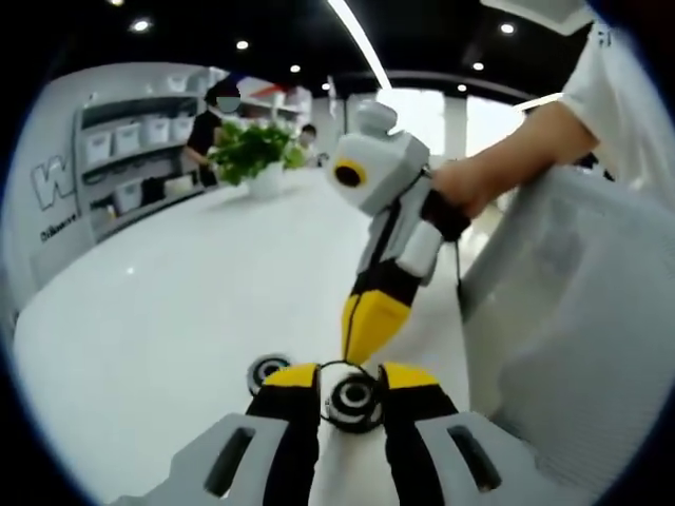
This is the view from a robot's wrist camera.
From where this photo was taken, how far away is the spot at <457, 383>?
The image puts the spot at <457, 383> at a depth of 14.5 centimetres.
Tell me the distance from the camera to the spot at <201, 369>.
The z-distance from the camera to the spot at <201, 369> is 15.6 centimetres.
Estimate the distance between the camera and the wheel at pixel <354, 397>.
From the viewpoint of this photo, the wheel at pixel <354, 397> is 12.6 centimetres away.
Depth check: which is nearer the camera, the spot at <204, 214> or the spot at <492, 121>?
For the spot at <204, 214> versus the spot at <492, 121>, closer to the camera is the spot at <204, 214>.
